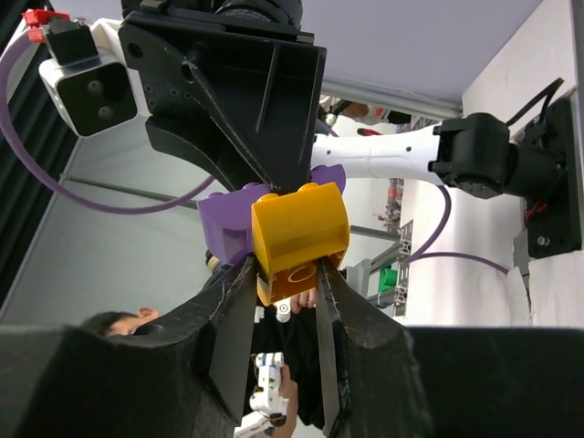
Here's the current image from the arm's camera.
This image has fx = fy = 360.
1. what's the camera-frame offset from the yellow lego at 300,233 to the purple lego at 229,224 (left/right, up/down, forward/back)? In metres, please. Positive means right and up and forward.
(-0.027, +0.003, +0.011)
2. With the gripper camera view in mind, would the yellow lego at 300,233 be narrower than 0.05 m? Reply YES or NO.
YES
